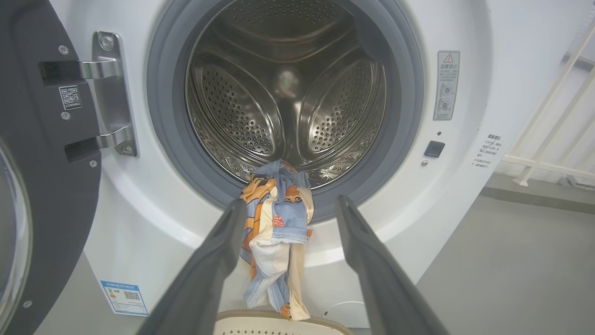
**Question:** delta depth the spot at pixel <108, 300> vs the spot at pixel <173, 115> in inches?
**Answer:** 6.0 in.

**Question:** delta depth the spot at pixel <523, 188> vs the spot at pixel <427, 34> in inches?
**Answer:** 42.4 in.

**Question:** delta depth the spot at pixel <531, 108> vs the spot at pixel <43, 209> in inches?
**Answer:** 1.7 in.

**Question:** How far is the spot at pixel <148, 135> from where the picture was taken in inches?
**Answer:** 11.0 in.

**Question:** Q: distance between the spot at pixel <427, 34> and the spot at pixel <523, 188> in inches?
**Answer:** 64.4 in.

